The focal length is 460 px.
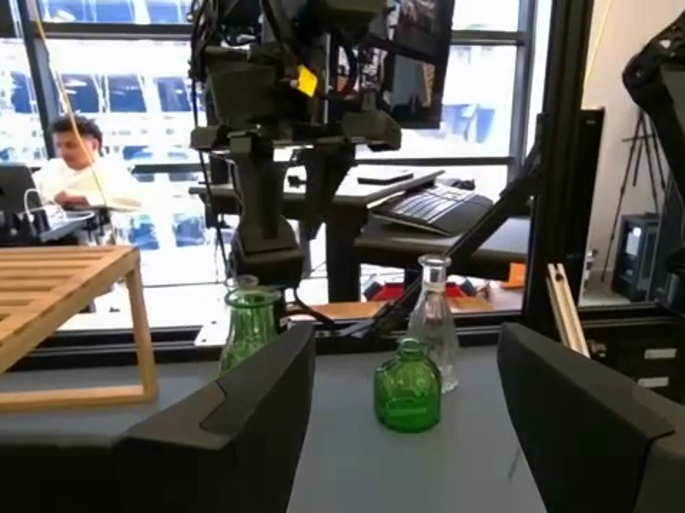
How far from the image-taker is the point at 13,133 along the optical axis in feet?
9.49

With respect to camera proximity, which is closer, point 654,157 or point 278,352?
point 278,352

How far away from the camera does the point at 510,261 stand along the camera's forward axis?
802 mm

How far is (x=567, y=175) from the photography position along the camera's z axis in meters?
0.54

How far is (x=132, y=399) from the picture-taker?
49.1 centimetres

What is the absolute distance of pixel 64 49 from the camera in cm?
279.7

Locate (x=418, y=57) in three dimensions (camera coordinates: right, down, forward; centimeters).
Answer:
(19.0, -49.2, 113.7)

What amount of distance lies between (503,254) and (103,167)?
2.24 meters

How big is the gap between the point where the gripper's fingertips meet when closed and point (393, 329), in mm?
497

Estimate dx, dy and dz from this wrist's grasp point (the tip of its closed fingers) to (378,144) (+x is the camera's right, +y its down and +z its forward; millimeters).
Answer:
(15, -110, 264)

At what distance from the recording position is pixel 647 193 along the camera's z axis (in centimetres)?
326.4

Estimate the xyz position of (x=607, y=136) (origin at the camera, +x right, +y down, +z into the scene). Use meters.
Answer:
(1.903, -0.867, 3.228)

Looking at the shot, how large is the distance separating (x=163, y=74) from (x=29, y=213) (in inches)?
57.86

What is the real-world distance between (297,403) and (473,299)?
711 mm

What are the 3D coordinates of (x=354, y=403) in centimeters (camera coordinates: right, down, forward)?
(1.3, 15.4, 48.0)

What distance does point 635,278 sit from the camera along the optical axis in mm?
2768

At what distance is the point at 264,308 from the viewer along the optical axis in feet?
1.36

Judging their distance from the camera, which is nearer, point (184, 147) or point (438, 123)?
point (438, 123)

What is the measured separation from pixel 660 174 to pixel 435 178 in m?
2.73

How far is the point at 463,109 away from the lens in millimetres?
3206

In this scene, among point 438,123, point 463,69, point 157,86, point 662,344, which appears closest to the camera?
point 662,344

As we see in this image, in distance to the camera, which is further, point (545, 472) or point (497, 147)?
point (497, 147)

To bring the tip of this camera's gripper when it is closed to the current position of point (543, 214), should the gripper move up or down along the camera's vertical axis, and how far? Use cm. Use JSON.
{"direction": "up", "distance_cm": 7.2}

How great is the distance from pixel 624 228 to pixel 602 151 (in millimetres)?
651

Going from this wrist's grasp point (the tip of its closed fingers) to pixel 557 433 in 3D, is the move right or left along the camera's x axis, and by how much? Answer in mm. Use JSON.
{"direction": "right", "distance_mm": 22}

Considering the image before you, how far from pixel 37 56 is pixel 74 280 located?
3156 mm

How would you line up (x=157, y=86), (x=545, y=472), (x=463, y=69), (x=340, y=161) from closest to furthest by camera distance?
(x=545, y=472)
(x=340, y=161)
(x=157, y=86)
(x=463, y=69)
